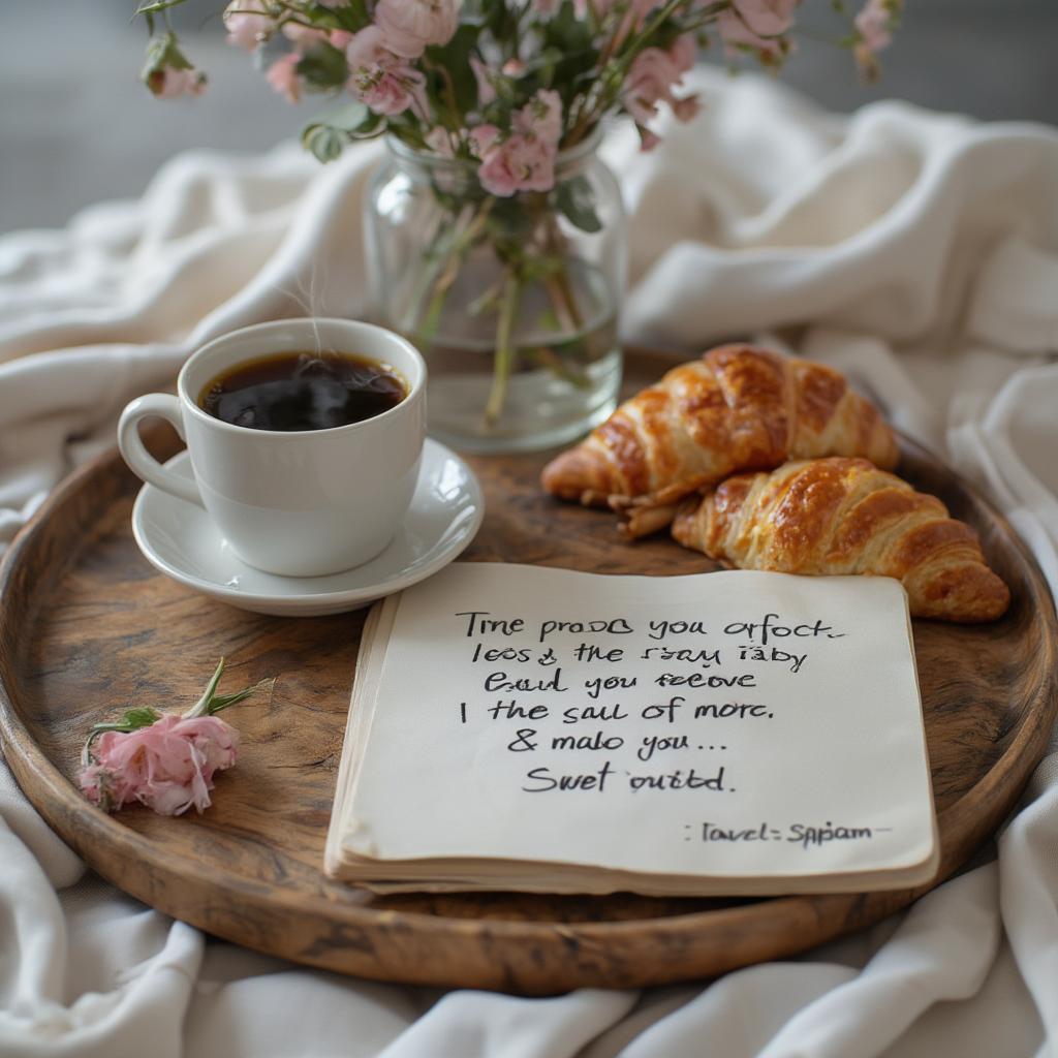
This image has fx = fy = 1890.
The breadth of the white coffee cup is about 3.7 in.
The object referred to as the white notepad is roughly 7.8 in long.
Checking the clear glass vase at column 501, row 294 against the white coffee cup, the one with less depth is the white coffee cup.
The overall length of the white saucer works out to 5.1 in.
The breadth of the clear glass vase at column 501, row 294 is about 4.2 in.
